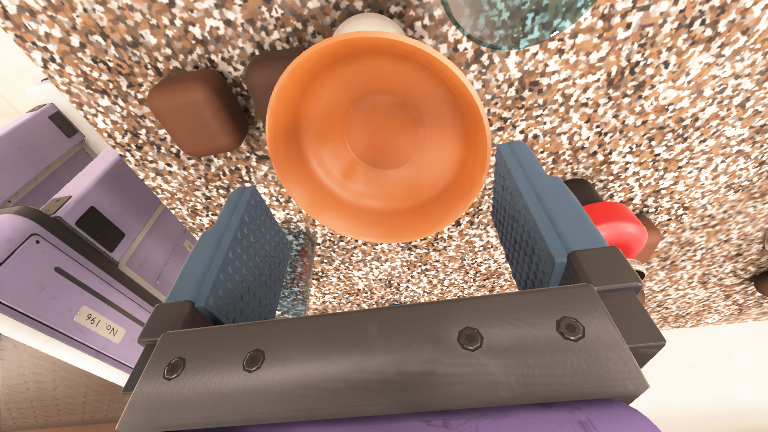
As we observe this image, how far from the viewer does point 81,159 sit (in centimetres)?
103.8

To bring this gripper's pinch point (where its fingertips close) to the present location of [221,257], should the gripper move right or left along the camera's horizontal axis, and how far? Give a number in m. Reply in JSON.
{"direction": "left", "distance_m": 0.048}

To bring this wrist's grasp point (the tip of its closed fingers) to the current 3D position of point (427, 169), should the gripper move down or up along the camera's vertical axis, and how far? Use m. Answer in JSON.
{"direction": "up", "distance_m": 0.022}

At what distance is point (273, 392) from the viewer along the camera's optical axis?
0.195 feet

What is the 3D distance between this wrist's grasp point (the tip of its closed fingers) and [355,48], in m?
0.071

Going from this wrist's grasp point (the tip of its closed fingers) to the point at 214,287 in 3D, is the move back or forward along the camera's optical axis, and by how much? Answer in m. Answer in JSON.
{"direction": "back", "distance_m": 0.039}

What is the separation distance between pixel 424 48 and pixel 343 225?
10.8cm

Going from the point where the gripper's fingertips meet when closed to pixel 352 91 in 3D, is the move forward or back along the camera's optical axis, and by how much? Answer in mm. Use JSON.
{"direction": "forward", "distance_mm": 41}

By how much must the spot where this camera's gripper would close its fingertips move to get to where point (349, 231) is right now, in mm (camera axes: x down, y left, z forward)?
(15, 19, 64)

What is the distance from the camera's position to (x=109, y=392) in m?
0.560

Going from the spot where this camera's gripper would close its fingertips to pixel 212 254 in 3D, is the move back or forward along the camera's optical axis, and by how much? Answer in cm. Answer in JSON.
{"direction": "back", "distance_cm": 3.3}

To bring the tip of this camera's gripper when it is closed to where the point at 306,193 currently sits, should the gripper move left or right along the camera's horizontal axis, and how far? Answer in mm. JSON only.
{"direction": "left", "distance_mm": 44}

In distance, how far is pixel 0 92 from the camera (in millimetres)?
1135

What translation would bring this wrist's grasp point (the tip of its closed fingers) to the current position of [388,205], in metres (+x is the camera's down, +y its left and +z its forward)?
(-0.001, -0.005, 0.074)

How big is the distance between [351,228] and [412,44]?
4.23 inches

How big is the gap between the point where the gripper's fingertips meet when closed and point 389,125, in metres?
0.070

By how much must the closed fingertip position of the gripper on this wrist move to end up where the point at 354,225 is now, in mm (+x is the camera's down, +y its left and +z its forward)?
(12, 17, 67)

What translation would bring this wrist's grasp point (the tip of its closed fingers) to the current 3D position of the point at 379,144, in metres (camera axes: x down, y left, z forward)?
(-0.037, 0.001, 0.060)

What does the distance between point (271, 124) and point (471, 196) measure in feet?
0.354

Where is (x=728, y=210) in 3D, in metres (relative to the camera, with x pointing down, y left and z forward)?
(-0.007, -0.414, 0.383)
